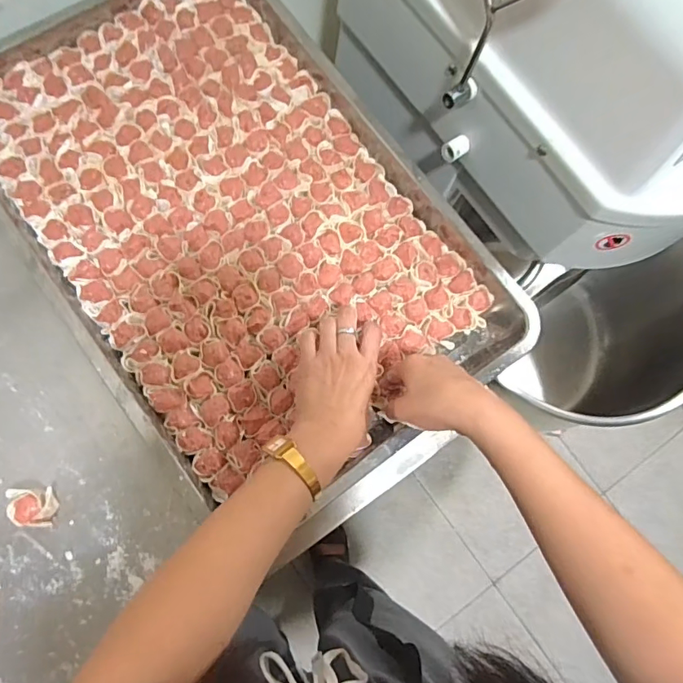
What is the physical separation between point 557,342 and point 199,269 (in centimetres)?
84.6

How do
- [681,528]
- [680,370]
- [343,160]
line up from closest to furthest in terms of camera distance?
[343,160] < [680,370] < [681,528]

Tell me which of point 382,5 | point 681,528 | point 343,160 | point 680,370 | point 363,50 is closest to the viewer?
point 343,160

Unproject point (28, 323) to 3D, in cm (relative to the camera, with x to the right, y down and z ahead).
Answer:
(-32.3, -1.8, 48.2)

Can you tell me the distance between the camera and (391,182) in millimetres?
577

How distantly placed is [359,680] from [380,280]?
1.222 feet

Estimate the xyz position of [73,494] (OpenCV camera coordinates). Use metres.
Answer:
(-0.262, 0.149, 0.443)

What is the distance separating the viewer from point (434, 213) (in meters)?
0.560

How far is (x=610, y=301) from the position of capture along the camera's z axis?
108.8 cm

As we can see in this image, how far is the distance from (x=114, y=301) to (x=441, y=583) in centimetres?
110.7

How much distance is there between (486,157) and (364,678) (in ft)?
1.933

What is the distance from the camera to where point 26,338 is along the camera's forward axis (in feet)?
1.571

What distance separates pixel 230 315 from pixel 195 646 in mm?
313

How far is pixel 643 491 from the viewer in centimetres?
137.7

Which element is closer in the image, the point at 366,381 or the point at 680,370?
the point at 366,381

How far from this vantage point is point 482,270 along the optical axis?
548 millimetres

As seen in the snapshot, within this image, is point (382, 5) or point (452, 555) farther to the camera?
point (452, 555)

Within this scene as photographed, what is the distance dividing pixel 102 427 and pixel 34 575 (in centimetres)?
15.0

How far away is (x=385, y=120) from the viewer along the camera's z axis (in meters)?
0.770

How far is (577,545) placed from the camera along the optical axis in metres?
0.309

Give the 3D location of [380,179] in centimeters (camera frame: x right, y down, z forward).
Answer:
(3.9, -17.3, 56.5)

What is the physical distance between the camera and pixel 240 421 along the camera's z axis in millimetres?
456
